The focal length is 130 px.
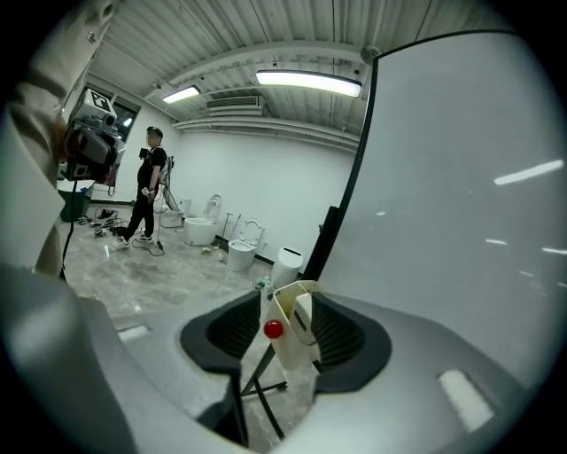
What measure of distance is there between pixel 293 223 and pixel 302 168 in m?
1.043

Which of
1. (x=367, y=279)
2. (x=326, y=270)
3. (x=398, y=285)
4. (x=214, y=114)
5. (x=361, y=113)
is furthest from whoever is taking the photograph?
(x=214, y=114)

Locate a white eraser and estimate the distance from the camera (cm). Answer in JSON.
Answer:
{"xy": [303, 320], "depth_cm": 14.4}

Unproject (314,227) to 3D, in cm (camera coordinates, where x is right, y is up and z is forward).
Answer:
(55.4, -0.8, 236.0)

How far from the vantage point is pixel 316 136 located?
2175mm

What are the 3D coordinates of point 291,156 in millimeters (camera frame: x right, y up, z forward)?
(131, 1355, 2383)

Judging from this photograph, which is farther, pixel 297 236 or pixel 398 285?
pixel 297 236

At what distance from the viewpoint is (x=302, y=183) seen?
2368 millimetres

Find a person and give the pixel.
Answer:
[146,199]

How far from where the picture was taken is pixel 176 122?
256.0cm

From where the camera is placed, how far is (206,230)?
89.10 inches

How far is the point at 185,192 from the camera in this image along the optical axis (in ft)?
9.696

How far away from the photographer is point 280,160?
7.968 feet

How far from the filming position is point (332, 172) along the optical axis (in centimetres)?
224.4

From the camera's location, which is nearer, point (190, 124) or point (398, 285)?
point (398, 285)

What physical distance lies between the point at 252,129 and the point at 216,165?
1.145 metres

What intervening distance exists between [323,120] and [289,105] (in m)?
0.665

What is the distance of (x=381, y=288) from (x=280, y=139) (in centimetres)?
291.7

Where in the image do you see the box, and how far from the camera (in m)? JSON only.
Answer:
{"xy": [285, 347], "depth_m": 0.155}

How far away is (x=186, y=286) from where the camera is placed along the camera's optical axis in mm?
1211
